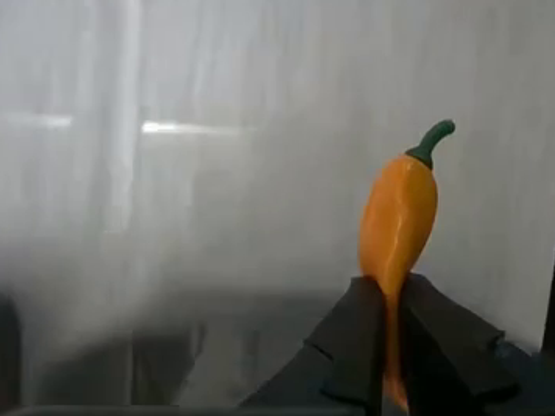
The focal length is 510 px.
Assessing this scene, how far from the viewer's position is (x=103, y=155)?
0.823 feet

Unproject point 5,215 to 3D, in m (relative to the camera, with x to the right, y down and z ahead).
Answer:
(-0.127, 0.004, 0.253)

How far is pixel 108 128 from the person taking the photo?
0.818 feet

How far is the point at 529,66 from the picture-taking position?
0.249 meters

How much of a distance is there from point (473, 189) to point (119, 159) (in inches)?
7.01

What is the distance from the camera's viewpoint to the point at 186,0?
0.797 feet

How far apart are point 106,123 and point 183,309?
97mm

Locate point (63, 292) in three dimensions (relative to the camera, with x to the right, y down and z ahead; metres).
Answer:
(-0.104, 0.041, 0.259)

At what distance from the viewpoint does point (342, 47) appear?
247 millimetres

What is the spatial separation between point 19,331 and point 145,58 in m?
0.146

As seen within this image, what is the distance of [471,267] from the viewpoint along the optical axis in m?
0.262

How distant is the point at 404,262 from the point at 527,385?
0.041 meters

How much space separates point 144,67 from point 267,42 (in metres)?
0.059

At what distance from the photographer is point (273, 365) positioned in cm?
26.5

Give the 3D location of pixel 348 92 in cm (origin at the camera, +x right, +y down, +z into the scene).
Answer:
(3.6, -5.7, 24.9)

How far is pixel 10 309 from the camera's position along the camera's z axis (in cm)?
25.9

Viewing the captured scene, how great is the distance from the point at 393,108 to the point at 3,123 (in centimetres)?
18.4

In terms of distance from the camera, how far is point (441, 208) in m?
0.257
